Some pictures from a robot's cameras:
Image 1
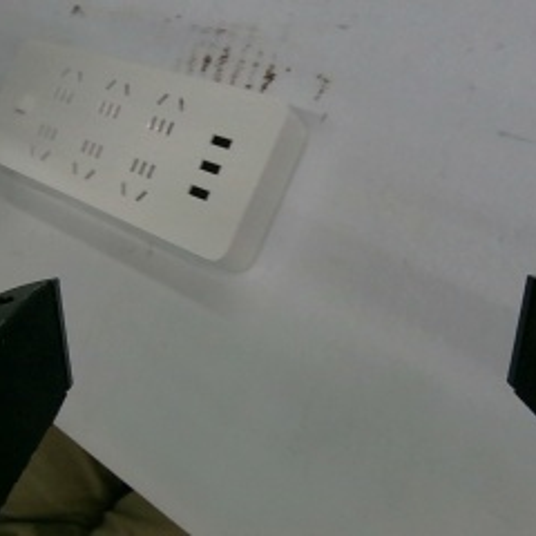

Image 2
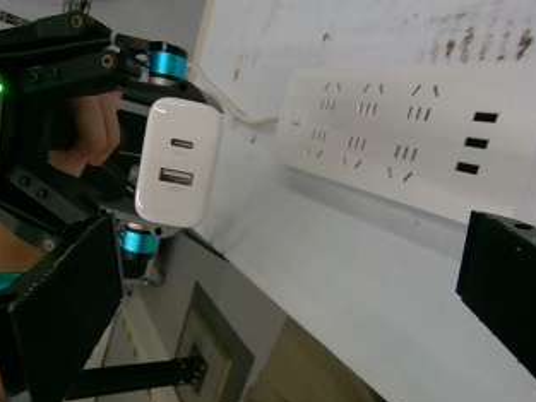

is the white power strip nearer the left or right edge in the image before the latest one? left
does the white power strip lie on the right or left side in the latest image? right
